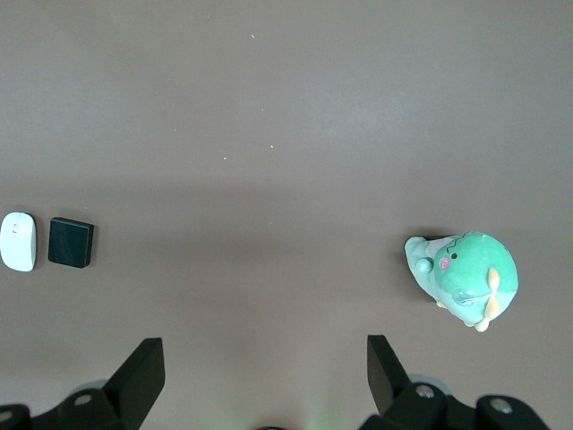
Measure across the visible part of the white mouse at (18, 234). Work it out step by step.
Physical size ~ 11.0 cm
Edge pixels: (18, 212), (18, 270)
Size in pixels = 270 - 212 = 58 px
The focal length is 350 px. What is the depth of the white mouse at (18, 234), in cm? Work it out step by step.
Depth = focal length * physical size / size in pixels = 350 * 11.0 / 58 = 66.4 cm
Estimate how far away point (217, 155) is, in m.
0.601
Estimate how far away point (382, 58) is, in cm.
55.7
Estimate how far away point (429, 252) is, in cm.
53.8
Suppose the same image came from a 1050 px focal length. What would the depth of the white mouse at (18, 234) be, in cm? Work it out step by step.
Depth = focal length * physical size / size in pixels = 1050 * 11.0 / 58 = 199.1 cm
